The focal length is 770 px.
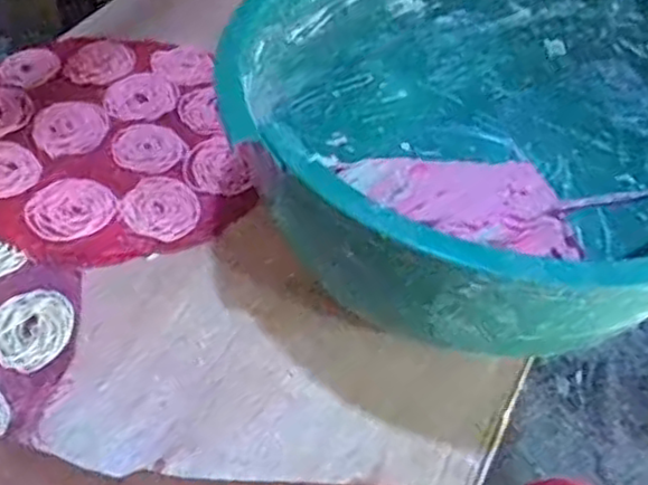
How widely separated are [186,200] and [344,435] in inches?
11.36

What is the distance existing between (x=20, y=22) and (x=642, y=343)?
1543 mm

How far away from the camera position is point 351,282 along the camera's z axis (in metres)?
0.607

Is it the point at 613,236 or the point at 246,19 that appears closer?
the point at 246,19

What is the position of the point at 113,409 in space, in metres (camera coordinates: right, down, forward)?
(-0.171, 0.135, 0.625)

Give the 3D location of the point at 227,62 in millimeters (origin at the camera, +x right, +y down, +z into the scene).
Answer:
(-77, -144, 614)

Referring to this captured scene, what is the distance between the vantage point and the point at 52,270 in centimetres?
70.1

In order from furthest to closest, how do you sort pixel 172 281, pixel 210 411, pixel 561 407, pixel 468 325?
pixel 561 407 → pixel 172 281 → pixel 210 411 → pixel 468 325

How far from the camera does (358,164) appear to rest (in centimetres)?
81.1

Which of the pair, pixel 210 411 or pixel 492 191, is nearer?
pixel 210 411

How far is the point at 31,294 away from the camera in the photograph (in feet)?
2.231

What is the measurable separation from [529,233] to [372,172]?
0.192 meters

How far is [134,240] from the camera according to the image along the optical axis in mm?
737

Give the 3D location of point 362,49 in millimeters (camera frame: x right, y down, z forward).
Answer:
(41, -207, 829)

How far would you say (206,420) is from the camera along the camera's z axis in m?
0.627

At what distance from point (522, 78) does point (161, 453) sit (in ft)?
1.812

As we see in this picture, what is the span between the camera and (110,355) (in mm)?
655

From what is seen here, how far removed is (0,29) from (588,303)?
0.877 metres

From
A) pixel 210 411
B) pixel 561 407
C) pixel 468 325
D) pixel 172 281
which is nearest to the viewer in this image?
pixel 468 325

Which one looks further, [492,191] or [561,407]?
[561,407]

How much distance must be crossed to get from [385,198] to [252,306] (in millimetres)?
167

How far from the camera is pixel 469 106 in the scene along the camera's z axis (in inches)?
34.49

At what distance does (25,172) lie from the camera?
775 millimetres
